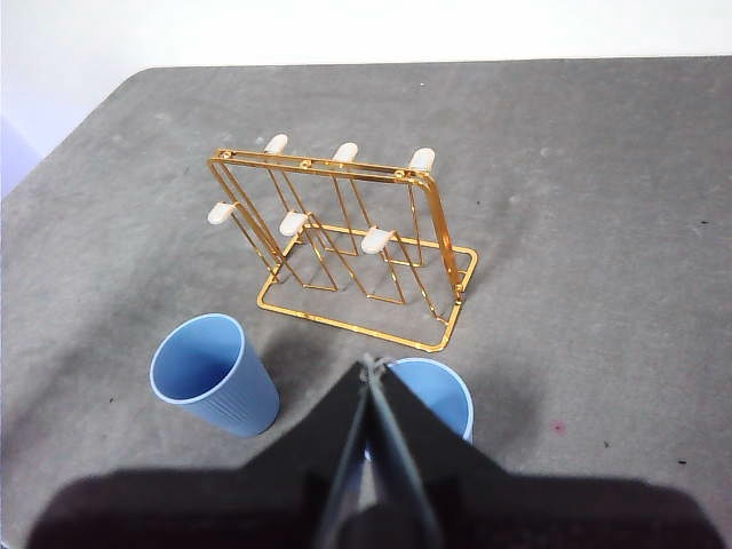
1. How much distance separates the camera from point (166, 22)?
93.9 cm
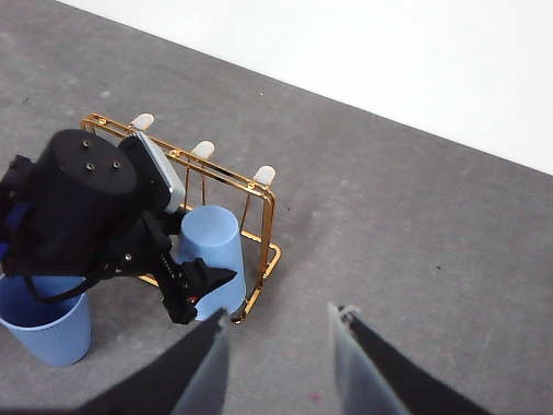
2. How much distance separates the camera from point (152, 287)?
59.9 cm
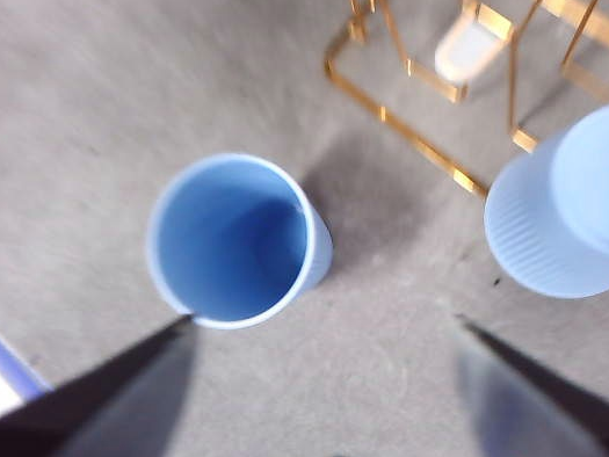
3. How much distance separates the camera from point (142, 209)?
38.3 cm
